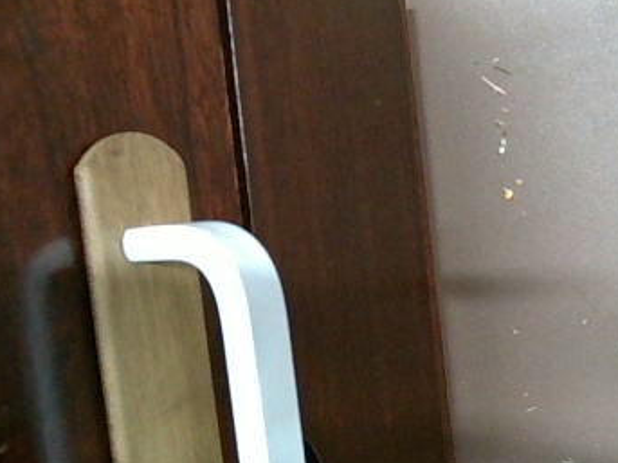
**Looking at this photo, is the point at (x=121, y=274) or the point at (x=316, y=154) farther from where the picture was taken?**
Looks like the point at (x=316, y=154).

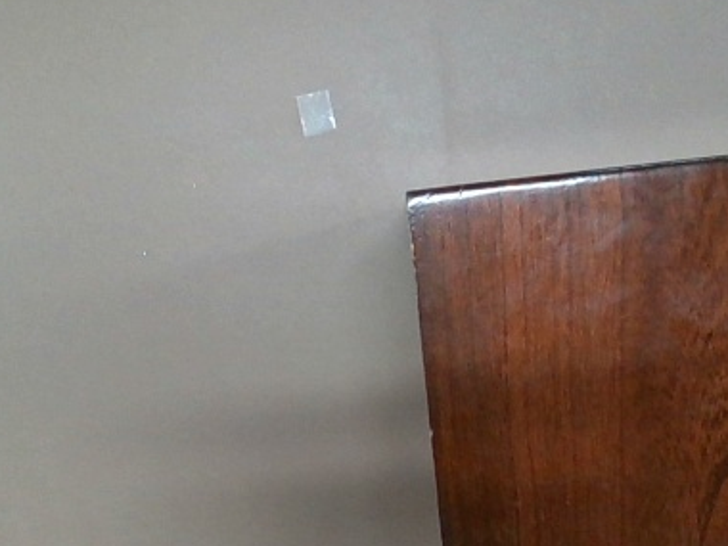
**Looking at this photo, is the point at (x=663, y=52) or the point at (x=451, y=271) farther from where the picture was taken?**
Looks like the point at (x=663, y=52).

